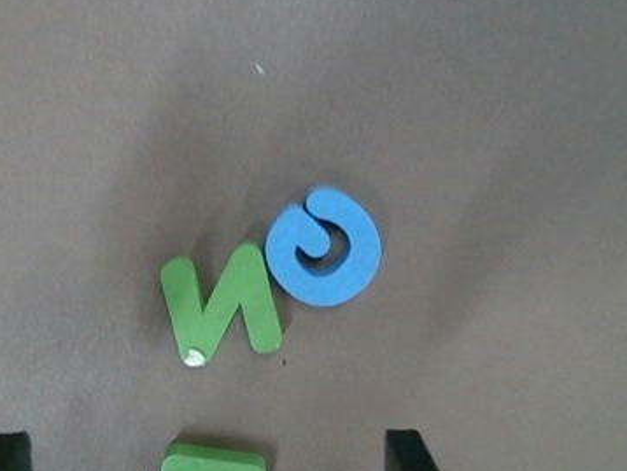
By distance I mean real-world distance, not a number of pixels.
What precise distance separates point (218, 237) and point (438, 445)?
0.092 metres

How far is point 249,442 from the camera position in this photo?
0.208 metres

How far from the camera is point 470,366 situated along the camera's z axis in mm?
208

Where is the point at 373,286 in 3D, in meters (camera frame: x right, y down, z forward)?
(0.017, 0.015, 0.202)

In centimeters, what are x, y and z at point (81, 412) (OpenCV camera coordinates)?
(-7.1, 5.4, 20.4)

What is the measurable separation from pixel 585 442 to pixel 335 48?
140 millimetres

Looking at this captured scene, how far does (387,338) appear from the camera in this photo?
0.205 meters

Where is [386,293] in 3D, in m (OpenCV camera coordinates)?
(0.021, 0.017, 0.202)

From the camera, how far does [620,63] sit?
0.194m

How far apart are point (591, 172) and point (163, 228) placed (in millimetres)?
124

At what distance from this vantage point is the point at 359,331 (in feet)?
0.670

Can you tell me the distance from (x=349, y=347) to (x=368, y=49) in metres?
0.087

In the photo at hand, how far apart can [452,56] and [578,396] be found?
0.108 m

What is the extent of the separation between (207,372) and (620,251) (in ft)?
0.413

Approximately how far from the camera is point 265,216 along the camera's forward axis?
0.643 feet

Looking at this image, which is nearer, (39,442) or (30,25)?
(30,25)

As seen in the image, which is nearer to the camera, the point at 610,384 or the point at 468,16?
the point at 468,16

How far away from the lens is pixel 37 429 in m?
0.204

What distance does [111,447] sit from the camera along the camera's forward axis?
0.677ft

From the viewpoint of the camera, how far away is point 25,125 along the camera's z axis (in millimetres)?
187
